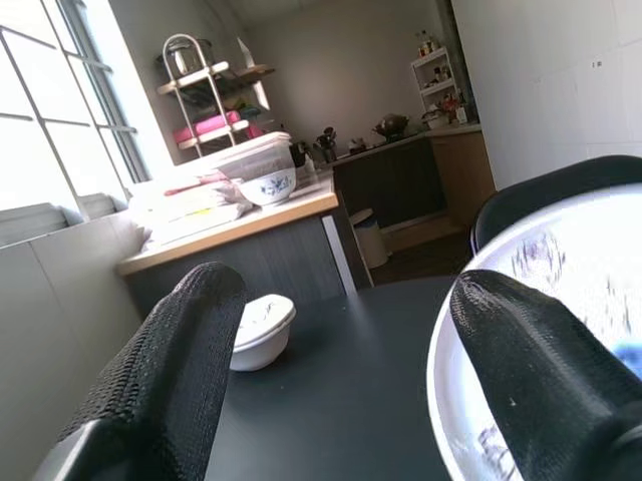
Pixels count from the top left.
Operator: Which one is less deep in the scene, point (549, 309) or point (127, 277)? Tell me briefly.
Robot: It's point (549, 309).
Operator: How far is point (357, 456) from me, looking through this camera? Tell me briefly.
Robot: Approximately 0.332 meters.
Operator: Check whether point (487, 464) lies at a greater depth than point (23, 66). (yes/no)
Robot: no
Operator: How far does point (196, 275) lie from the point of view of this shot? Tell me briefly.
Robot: Maybe 0.091 meters.
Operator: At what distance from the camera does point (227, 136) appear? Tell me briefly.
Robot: About 1.177 meters from the camera.
